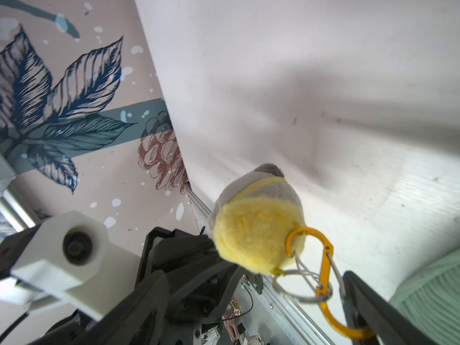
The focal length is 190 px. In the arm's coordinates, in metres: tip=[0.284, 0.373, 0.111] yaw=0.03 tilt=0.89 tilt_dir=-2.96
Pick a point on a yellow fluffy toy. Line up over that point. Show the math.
Yellow fluffy toy: at (267, 224)
Going straight down, the gripper lands at: (359, 191)
Error right in the picture ≈ -0.007 m
Error up in the picture ≈ 0.021 m, ignoring height (the point only appears below the landing spot because of the viewpoint)
Picture right, in the arm's axes = (cos(yaw), sin(yaw)) = (cos(0.03), sin(0.03)) = (1.000, 0.030)
Picture up, in the arm's axes = (-sin(yaw), cos(yaw)) = (-0.030, 1.000)
Move = error right * picture right + error up * picture up = -0.007 * (1.000, 0.030) + 0.021 * (-0.030, 1.000) = (-0.008, 0.021) m
New position = tip + move = (0.284, 0.373) + (-0.008, 0.021) = (0.276, 0.394) m
Length of the move = sqrt((-0.008)^2 + 0.021^2) = 0.022 m
Lined up to begin with (within 0.02 m)? 0.022 >= 0.02, so no
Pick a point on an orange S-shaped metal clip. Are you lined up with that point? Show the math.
Orange S-shaped metal clip: at (363, 333)
Going straight down, the gripper lands at: (359, 191)
Error right in the picture ≈ 0.043 m
Error up in the picture ≈ -0.001 m
Picture right, in the arm's axes = (cos(yaw), sin(yaw)) = (cos(0.03), sin(0.03)) = (1.000, 0.030)
Picture up, in the arm's axes = (-sin(yaw), cos(yaw)) = (-0.030, 1.000)
Move = error right * picture right + error up * picture up = 0.043 * (1.000, 0.030) + (-0.001) * (-0.030, 1.000) = (0.043, 0.000) m
New position = tip + move = (0.284, 0.373) + (0.043, 0.000) = (0.327, 0.373) m
Length of the move = sqrt(0.043^2 + 0.000^2) = 0.043 m
Lined up (within 0.02 m)? 0.043 >= 0.02, so no
